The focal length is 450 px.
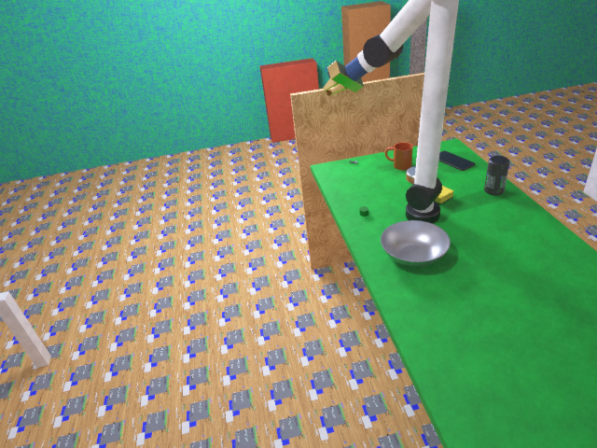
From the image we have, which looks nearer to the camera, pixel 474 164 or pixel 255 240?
pixel 474 164

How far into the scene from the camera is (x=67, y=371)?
2057mm

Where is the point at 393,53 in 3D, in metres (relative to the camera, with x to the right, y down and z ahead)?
(0.272, -0.488, 1.266)

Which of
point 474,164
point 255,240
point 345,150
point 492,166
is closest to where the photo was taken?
point 492,166

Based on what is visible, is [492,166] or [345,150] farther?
[345,150]

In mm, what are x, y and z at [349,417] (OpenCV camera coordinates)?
(197, 749, 1715)

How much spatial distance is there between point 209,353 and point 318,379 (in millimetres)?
527

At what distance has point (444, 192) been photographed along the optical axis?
1.49 meters

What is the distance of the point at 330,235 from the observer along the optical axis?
234.0cm

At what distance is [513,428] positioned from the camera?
0.84 meters

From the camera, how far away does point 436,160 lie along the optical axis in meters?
1.29

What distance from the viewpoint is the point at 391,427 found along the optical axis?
166.4 cm

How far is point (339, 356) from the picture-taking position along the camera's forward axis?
1.96 meters

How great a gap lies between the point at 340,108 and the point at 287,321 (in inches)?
40.47

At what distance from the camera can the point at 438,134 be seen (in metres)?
1.25

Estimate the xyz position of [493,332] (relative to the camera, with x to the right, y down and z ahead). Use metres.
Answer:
(0.460, 0.256, 1.031)

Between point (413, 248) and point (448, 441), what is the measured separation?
1.915 ft

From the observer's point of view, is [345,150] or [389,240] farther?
[345,150]

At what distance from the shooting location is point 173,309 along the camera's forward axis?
7.586 feet

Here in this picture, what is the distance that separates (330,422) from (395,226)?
86.1 cm

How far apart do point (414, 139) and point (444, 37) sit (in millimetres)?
1053

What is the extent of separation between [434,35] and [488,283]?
0.65 m

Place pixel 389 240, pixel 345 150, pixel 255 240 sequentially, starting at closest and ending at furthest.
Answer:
pixel 389 240 → pixel 345 150 → pixel 255 240
